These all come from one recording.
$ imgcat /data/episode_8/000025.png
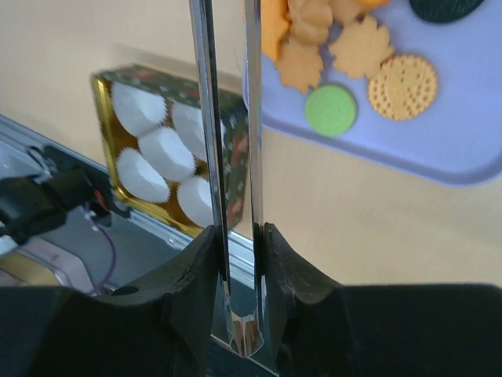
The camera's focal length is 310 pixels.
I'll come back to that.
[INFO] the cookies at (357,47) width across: 3cm
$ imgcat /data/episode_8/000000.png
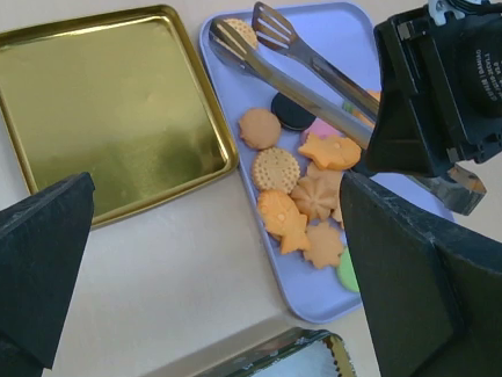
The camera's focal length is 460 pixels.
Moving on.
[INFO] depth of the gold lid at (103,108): 39cm
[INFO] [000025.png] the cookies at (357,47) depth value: 22cm
